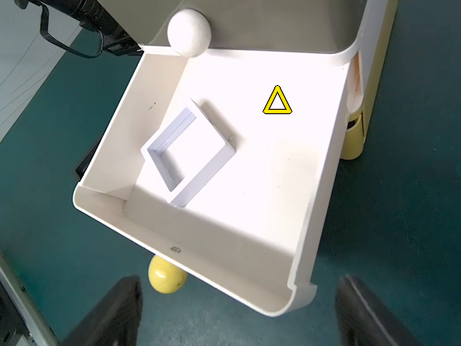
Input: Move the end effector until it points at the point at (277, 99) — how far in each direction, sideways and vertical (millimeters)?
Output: 39 millimeters to the right and 8 millimeters up, then it's aligned.
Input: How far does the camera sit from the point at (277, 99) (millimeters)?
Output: 244 millimeters, roughly.
